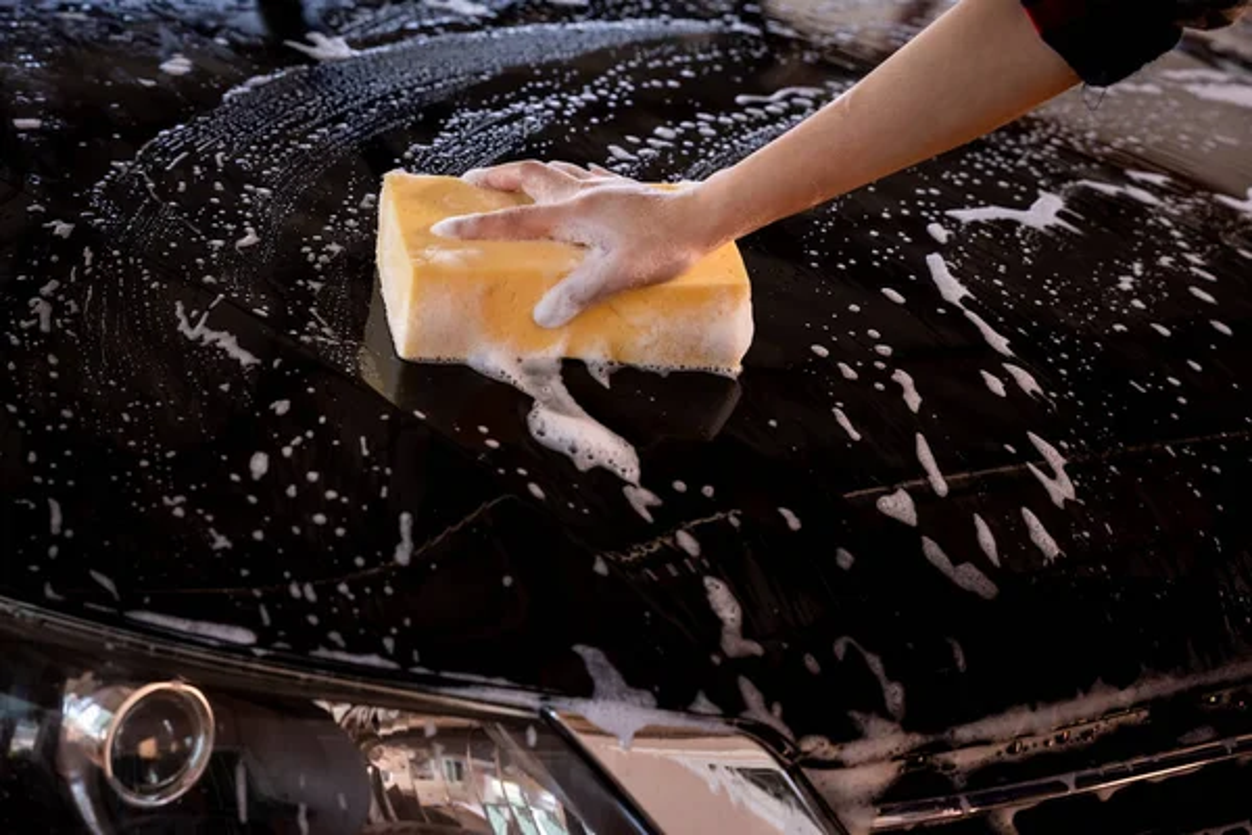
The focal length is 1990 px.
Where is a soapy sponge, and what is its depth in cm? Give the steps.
Pixel: (520, 276)
Endpoints: (378, 255), (750, 339)
Size in pixels = √((750 - 378)² + (339 - 255)²) = 381 px
Actual size ≈ 22.0 cm
Distance = focal length × actual size / size in pixels = 1990 × 22.0 / 381 = 114.9 cm
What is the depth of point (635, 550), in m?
1.02
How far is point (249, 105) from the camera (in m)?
1.34
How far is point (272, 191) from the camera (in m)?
1.24
